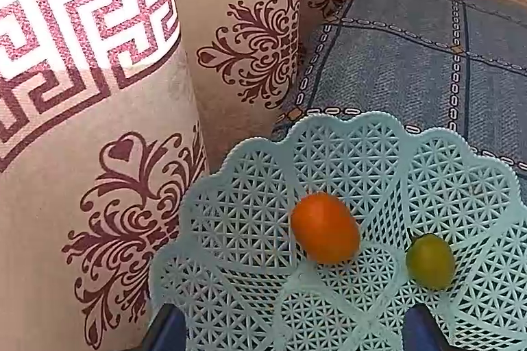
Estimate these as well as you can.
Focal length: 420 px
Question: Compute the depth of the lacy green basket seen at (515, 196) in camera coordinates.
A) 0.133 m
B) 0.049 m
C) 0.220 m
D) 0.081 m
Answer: C

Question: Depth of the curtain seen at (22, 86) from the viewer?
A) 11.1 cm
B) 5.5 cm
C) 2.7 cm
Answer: A

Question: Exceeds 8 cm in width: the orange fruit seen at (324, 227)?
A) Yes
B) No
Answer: B

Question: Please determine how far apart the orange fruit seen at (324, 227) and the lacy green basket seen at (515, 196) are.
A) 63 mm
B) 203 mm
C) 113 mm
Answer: C

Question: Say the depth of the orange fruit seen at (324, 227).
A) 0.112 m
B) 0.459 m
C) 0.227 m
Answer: C

